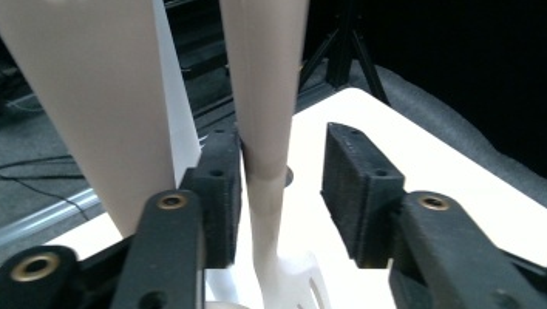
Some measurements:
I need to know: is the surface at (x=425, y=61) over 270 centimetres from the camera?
No.
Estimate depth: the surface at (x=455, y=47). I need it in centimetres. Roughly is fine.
126 centimetres.
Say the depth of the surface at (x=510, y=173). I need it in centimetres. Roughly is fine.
123 centimetres.
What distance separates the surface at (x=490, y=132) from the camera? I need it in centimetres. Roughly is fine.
129 centimetres.
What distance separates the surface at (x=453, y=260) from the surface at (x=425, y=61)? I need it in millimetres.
1517 millimetres.
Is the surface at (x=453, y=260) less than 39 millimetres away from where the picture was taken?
No.
